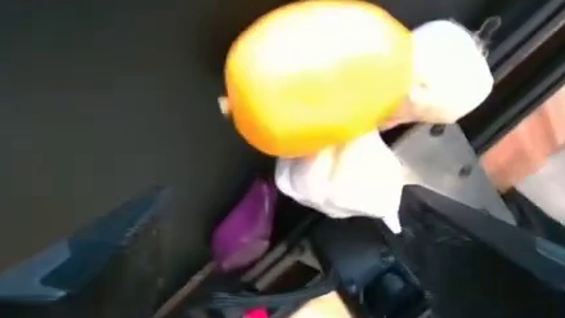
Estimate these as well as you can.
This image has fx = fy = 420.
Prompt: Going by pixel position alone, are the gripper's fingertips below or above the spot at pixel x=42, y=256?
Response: above

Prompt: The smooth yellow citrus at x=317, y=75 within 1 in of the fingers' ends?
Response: no

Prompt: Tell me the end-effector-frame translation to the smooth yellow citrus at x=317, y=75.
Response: 0.4 in right, 1.0 in up and 1.9 in forward

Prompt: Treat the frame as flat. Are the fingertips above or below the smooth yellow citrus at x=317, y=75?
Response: below

